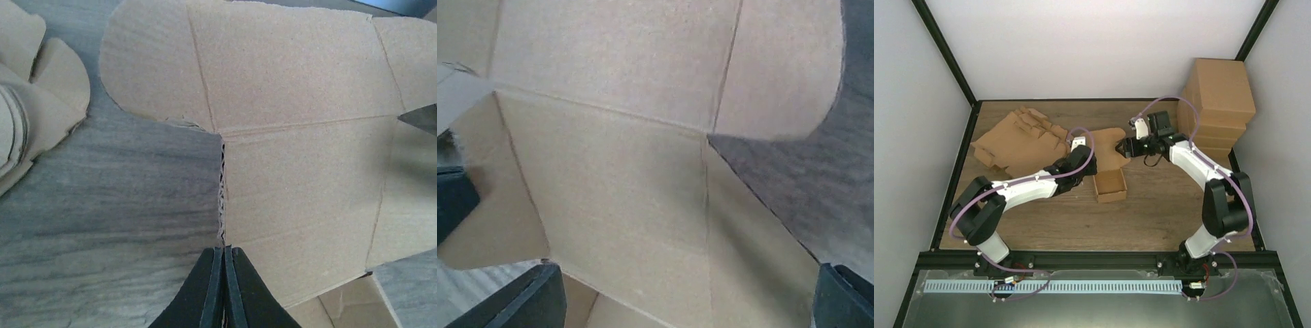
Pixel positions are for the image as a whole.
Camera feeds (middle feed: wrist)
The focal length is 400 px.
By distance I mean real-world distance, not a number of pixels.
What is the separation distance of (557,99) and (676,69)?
54 mm

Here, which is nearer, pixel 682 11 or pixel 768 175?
pixel 682 11

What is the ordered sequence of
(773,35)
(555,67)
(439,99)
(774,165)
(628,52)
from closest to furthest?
(773,35)
(628,52)
(555,67)
(774,165)
(439,99)

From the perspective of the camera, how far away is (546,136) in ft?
0.54

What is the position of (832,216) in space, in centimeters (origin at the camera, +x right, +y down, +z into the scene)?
(9.4, 2.8, 20.9)

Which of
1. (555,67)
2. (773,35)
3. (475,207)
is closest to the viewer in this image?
(773,35)

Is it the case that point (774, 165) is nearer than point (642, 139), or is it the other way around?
point (642, 139)

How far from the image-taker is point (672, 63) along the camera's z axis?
0.12 m

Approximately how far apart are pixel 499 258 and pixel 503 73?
0.09m

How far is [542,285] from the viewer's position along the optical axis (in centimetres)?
8.8

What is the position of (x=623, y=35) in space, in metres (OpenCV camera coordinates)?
(-0.010, -0.041, 0.128)

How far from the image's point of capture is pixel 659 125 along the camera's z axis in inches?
4.83

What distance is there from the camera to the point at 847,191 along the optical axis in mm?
207

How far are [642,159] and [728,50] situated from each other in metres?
0.05

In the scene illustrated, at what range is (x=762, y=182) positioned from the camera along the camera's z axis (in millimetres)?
231

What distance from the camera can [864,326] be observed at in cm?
7.4

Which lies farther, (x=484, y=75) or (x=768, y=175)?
(x=768, y=175)

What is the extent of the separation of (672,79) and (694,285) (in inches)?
3.22

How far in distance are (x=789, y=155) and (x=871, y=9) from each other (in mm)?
96

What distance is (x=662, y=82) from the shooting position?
0.390 ft

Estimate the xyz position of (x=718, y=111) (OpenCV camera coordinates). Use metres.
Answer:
(0.017, -0.014, 0.107)

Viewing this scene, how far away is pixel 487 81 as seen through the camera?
16.8 cm

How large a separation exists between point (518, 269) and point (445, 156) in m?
0.14
